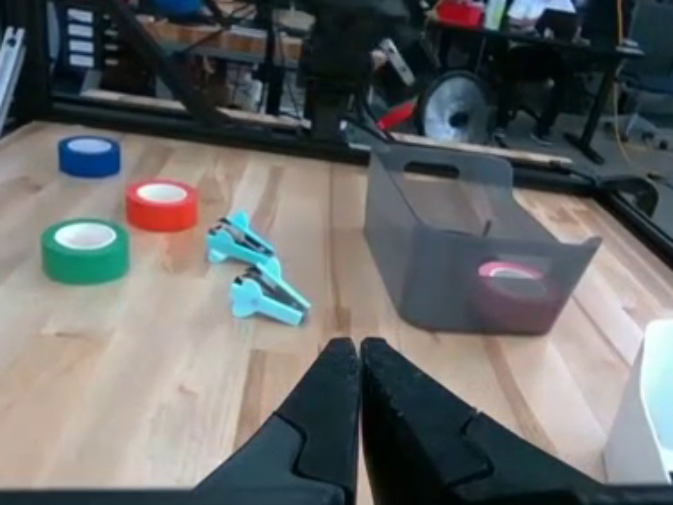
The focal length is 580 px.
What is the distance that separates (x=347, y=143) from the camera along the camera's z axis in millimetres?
747

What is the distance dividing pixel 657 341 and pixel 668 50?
396.0 centimetres

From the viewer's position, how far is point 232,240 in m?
0.463

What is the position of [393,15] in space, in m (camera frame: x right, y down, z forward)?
(0.051, -0.213, 0.532)

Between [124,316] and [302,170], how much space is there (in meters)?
0.358

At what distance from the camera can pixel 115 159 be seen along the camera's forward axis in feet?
1.947

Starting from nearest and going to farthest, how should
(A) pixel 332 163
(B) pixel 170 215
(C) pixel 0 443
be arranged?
(C) pixel 0 443 < (B) pixel 170 215 < (A) pixel 332 163

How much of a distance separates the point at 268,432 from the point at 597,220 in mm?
702

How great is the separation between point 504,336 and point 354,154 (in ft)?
1.218

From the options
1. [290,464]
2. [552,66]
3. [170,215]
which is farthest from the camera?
[552,66]

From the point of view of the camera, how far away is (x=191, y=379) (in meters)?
0.335

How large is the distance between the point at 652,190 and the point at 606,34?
3194 millimetres

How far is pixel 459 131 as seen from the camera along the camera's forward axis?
10.983ft

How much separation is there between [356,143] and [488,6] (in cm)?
311.1

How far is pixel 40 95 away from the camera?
2.311 feet

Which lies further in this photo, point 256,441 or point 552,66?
point 552,66

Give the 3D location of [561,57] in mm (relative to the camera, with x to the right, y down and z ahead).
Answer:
(1315, -1138, 3495)

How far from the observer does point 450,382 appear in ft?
1.218

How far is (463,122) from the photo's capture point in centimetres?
333.5

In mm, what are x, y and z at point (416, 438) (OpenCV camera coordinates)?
(10, 22, 69)

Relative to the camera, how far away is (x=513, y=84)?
3.567 m

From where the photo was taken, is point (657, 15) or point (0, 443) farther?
point (657, 15)

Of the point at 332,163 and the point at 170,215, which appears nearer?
the point at 170,215
